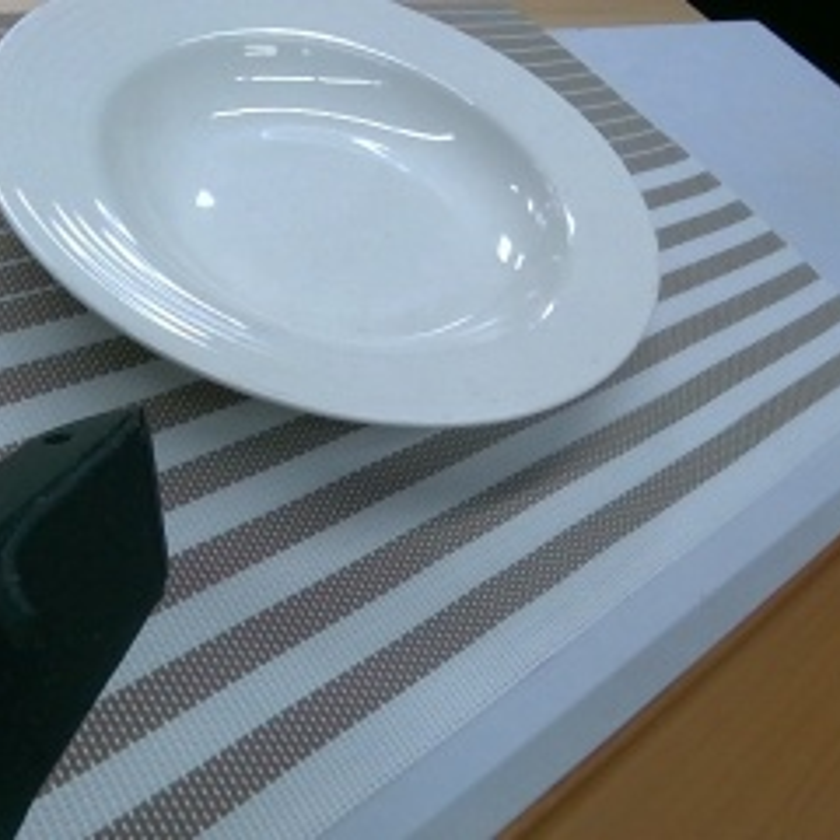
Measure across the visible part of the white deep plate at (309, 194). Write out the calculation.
Real size: about 20.2 cm
Opposite edges: (5, 213), (645, 213)
Size in pixels = 645 - 5 = 640 px
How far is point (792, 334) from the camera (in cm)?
32.9
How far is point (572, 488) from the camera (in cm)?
23.6
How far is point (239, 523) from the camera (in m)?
0.19
